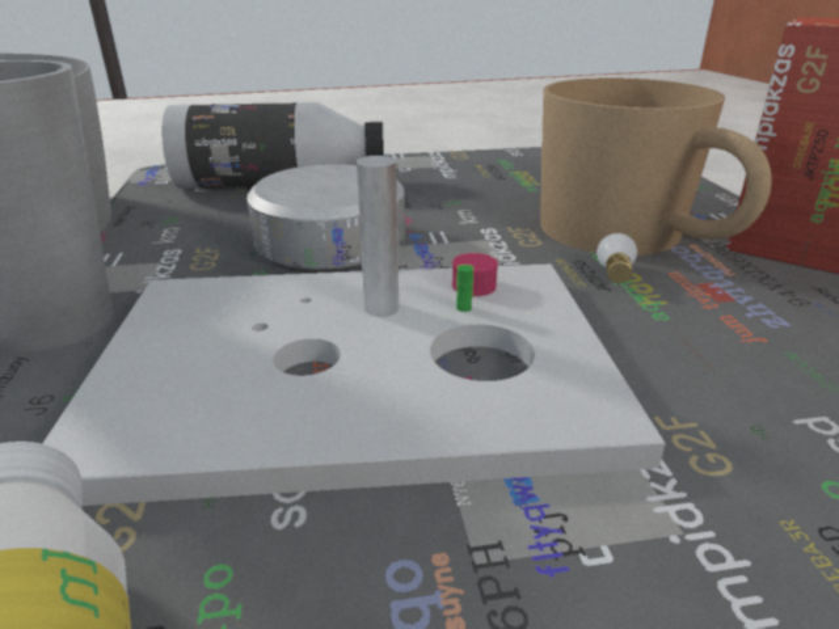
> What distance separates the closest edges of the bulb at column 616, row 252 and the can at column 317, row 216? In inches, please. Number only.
4.1
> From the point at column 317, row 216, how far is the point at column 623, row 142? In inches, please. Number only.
6.1
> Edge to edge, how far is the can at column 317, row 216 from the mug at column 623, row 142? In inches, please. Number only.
3.2
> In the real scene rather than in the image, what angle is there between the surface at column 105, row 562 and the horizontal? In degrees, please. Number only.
68
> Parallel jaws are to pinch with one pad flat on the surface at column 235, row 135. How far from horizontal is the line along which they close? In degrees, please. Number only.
28
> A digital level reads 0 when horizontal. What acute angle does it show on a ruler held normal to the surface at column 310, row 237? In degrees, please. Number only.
0
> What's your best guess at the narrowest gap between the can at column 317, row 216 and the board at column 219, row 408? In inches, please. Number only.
0.7
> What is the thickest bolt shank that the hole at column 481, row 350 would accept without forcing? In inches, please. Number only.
1.6
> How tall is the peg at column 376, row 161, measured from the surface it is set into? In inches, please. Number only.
2.5
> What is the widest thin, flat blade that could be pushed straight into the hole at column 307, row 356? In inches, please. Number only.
1.0
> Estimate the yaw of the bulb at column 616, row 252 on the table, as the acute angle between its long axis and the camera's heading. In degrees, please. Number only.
13
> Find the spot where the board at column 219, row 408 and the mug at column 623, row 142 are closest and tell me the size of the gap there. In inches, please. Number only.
1.9
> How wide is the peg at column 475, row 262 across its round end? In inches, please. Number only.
0.8
